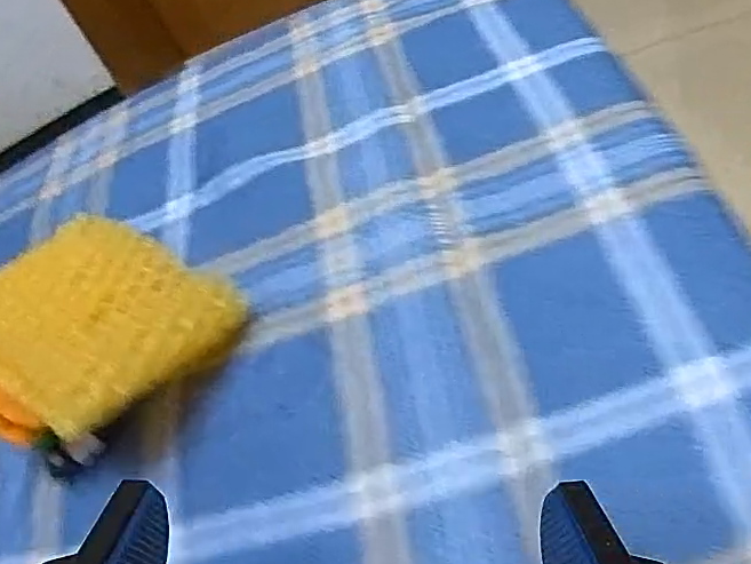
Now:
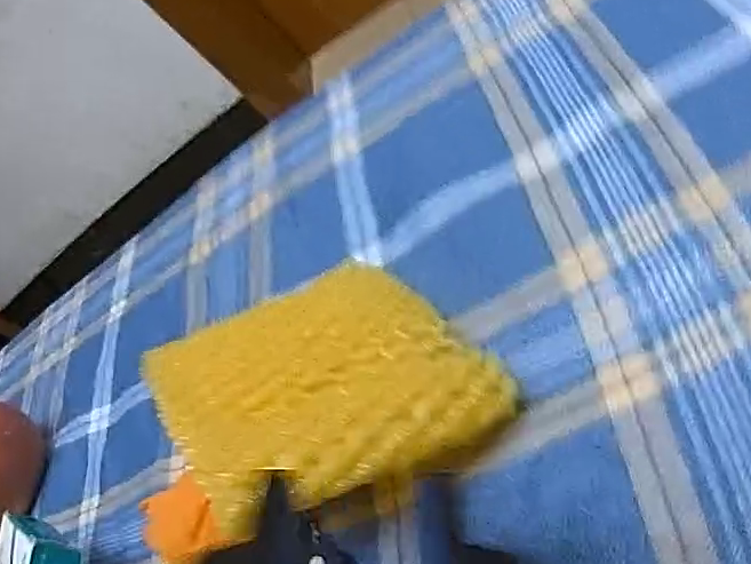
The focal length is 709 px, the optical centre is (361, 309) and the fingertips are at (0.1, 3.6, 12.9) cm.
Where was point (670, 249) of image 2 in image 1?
[399, 215]
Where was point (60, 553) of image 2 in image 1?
out of view
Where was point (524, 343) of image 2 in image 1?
[274, 272]
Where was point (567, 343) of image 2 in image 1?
[307, 273]
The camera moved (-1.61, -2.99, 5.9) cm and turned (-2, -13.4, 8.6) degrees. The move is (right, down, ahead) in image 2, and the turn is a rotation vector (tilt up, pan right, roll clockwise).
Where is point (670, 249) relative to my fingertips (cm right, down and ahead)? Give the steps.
Match in image 1: (399, 215)
Lens distortion: too large to triangulate
Estimated depth ~ 16.3 cm
Right of the camera ~ 7.7 cm
Down from the camera ~ -1.5 cm
From the fingertips = (right, down, depth) - fingertips = (7.7, -1.5, 16.3) - (0.1, 3.6, 12.9) = (7.6, -5.1, 3.4) cm
Between the fingers? no
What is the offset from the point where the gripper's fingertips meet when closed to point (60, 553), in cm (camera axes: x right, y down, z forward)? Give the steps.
Match in image 1: out of view, so can't triangulate
Estimated depth ~ 20.8 cm
Right of the camera ~ -9.9 cm
Down from the camera ~ 8.0 cm
From the fingertips = (right, down, depth) - fingertips = (-9.9, 8.0, 20.8) - (0.1, 3.6, 12.9) = (-10.0, 4.4, 7.9) cm
Between the fingers? no
